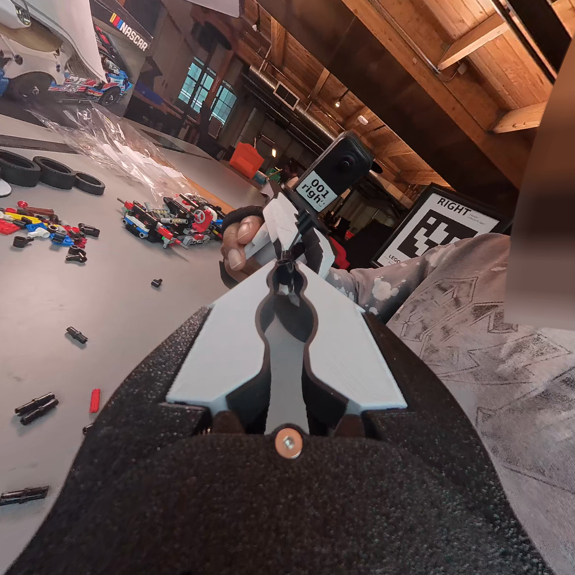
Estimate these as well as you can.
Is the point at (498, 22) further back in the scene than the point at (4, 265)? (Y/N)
Y
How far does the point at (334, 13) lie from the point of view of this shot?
Around 10.0 ft
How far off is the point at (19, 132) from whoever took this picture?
Around 1.3 ft
